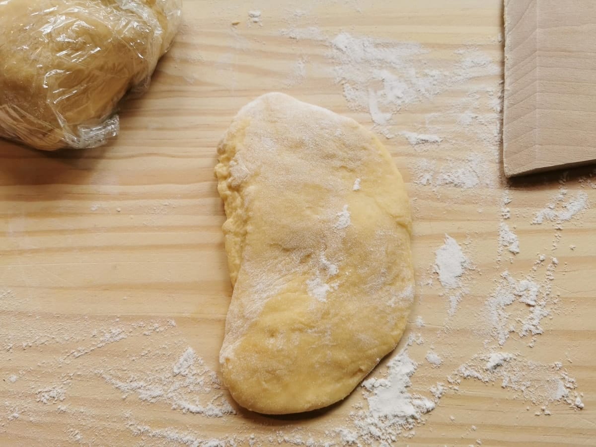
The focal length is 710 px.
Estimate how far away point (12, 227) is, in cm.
39.9
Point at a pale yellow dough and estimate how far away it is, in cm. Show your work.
Location: (309, 255)
Opposite edges: (309, 105), (311, 408)
Apparent span = sqrt((311 - 309)**2 + (408 - 105)**2) = 303 px
Actual span ~ 15.5 cm
Distance from the camera = focal length * actual span / apparent span = 710 * 15.5 / 303 = 36.3 cm
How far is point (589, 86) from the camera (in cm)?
39.1
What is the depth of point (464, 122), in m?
0.405
